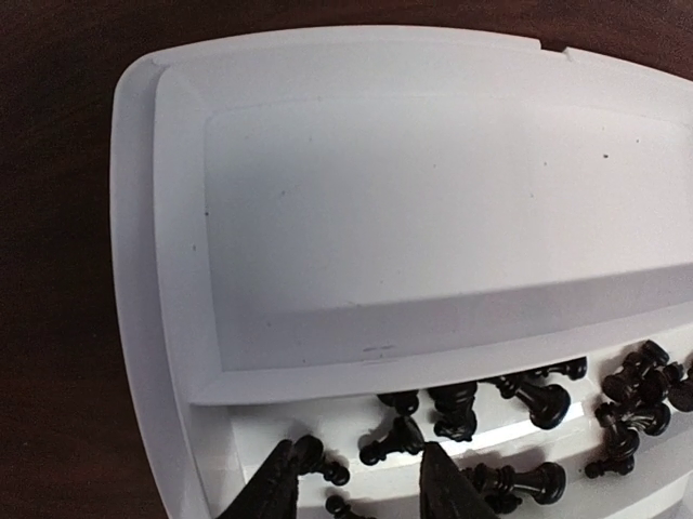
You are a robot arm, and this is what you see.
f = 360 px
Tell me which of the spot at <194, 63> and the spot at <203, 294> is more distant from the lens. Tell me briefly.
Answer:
I'd go with the spot at <203, 294>.
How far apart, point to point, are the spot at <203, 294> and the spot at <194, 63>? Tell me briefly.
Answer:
~7.5 cm
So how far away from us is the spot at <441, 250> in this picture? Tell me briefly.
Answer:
Looks like 12.9 cm.
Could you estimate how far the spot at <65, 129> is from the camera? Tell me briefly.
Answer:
Somewhere near 12.3 cm.
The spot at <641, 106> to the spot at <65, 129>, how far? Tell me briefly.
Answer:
Estimated: 26.8 cm.
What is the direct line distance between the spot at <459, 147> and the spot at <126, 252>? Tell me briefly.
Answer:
Close to 11.8 cm.
